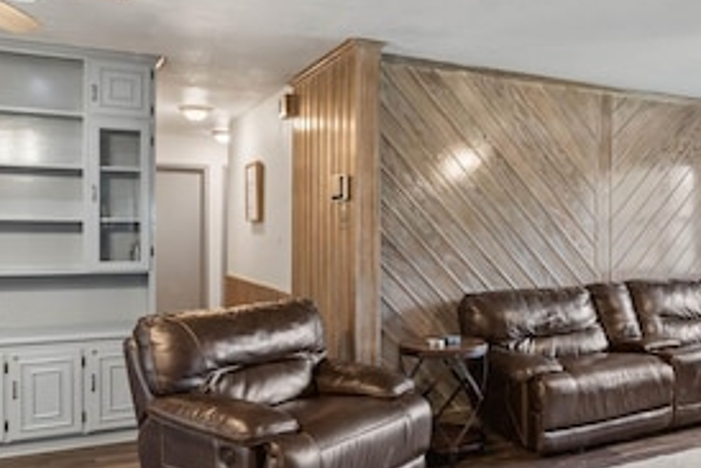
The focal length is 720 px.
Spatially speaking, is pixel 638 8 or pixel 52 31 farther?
pixel 52 31

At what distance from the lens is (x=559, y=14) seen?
404cm

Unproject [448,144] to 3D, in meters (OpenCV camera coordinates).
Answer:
(0.74, -0.63, 5.22)

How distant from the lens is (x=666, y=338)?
5311 millimetres

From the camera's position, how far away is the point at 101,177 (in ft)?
17.4

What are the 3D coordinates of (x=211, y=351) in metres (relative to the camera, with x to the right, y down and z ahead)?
(-0.68, 0.61, 3.70)

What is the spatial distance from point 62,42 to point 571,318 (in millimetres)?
3919

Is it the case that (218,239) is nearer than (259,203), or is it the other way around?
(259,203)

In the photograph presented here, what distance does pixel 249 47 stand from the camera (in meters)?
4.99

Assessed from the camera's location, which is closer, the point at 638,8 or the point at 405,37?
the point at 638,8

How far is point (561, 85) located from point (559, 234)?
1.18 m

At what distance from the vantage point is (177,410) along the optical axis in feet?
10.7

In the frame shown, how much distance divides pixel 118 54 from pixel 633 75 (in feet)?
12.4

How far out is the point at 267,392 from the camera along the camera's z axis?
12.3ft

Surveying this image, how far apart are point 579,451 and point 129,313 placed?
3409 mm

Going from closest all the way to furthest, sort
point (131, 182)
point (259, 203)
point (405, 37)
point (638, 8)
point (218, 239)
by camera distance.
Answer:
point (638, 8), point (405, 37), point (131, 182), point (259, 203), point (218, 239)

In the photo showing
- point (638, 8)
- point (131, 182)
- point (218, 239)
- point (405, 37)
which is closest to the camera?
point (638, 8)

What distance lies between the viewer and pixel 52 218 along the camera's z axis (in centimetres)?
524

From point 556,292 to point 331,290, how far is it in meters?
1.67

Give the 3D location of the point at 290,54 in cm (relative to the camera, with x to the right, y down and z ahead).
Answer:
(-37, -120, 517)

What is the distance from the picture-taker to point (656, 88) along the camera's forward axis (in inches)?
234

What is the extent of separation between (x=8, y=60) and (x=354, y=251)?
268 centimetres

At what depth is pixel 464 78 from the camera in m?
5.33
